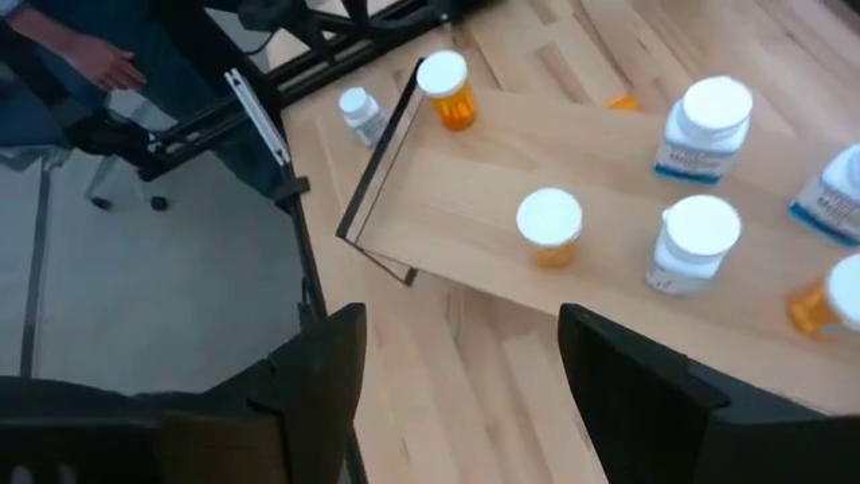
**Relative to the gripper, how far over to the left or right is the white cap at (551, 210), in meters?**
right 0.077 m

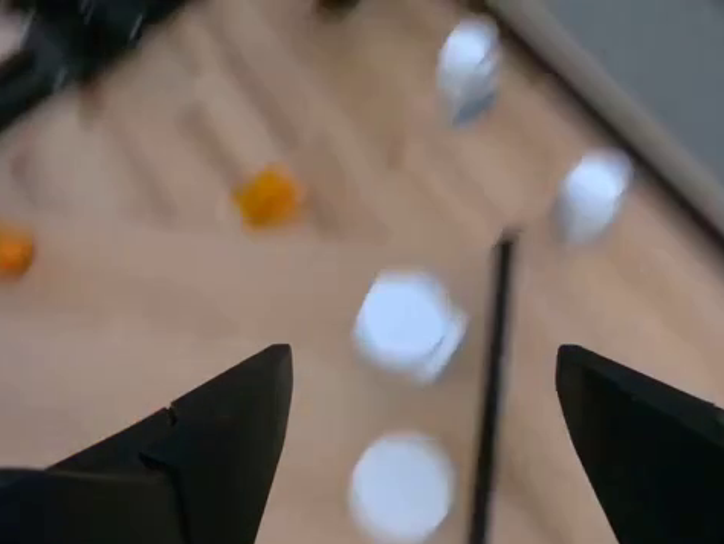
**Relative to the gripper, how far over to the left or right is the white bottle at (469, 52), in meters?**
right 0.062 m

